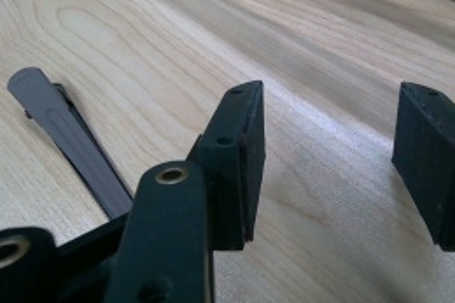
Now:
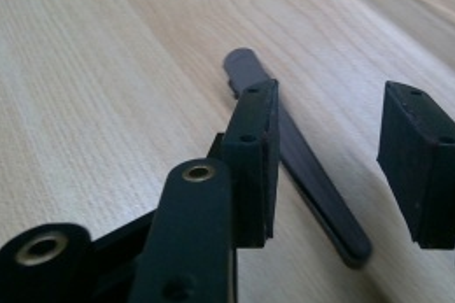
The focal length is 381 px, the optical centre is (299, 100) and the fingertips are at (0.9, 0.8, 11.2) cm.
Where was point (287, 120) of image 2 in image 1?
[84, 128]
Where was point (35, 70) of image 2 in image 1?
out of view
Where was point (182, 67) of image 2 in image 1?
out of view
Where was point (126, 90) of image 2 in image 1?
out of view
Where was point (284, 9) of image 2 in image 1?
[91, 24]
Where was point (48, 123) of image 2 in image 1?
out of view
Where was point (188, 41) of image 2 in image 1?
out of view
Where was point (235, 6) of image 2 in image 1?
[44, 30]
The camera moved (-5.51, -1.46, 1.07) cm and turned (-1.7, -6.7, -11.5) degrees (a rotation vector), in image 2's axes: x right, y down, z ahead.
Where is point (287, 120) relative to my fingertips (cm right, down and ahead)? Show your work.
In image 1: (84, 128)
Lens distortion: small
Corrected for the turn = (84, 128) rotated by (1.7, 6.7, 11.5) degrees = (139, 79)
Disparity in x = 139 - 287 = -148 px
Pixels from centre = 139 - 299 = -160 px
Depth = (focal length * move right - pixels from centre * move ahead) / disparity = (381 * (-5.51) - (-160) * 1.07) / (-148) = (-2099.31 - (-171.2)) / (-148) = -1928.11 / (-148) = 13.0 cm
Right of the camera = (x - centre x) * depth / focal length = (287 - 299) * 13.0 / 381 = -0.4 cm
Down from the camera = (y - centre y) * depth / focal length = (120 - 100) * 13.0 / 381 = 0.7 cm
Offset = (right, down, depth) - fingertips = (-0.4, 0.7, 13.0) - (0.9, 0.8, 11.2) = (-1.3, -0.1, 1.8) cm
Would the fingertips close on that exact spot? no
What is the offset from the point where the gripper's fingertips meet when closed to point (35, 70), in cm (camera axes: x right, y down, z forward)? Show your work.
In image 1: out of view, so can't triangulate
Depth ~ 15.5 cm
Right of the camera = (x - centre x) * depth / focal length = (35 - 299) * 15.5 / 381 = -10.7 cm
Down from the camera = (y - centre y) * depth / focal length = (70 - 100) * 15.5 / 381 = -1.2 cm
Offset = (right, down, depth) - fingertips = (-10.7, -1.2, 15.5) - (0.9, 0.8, 11.2) = (-11.6, -2.0, 4.3) cm
Would the fingertips close on that exact spot? no
